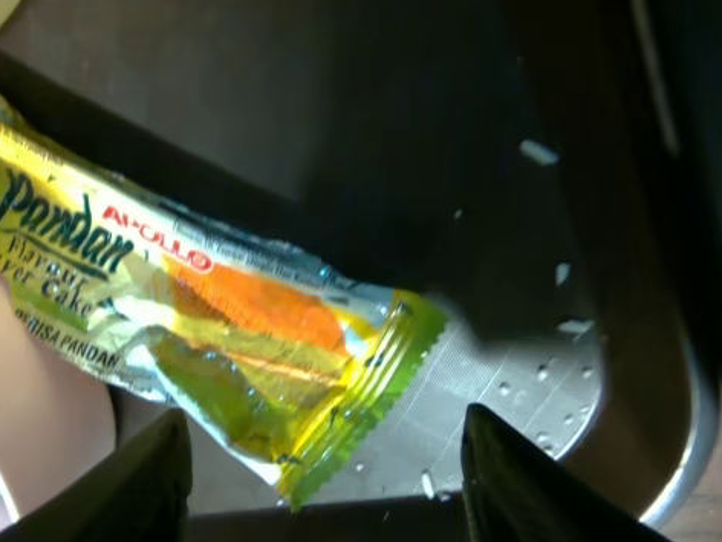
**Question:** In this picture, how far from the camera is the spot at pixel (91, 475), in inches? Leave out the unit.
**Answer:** 2.6

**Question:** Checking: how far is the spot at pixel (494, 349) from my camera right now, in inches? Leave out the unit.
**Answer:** 4.5

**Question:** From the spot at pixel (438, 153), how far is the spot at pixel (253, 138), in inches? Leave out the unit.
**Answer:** 1.6

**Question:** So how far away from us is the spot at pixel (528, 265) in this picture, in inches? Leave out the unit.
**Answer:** 4.2

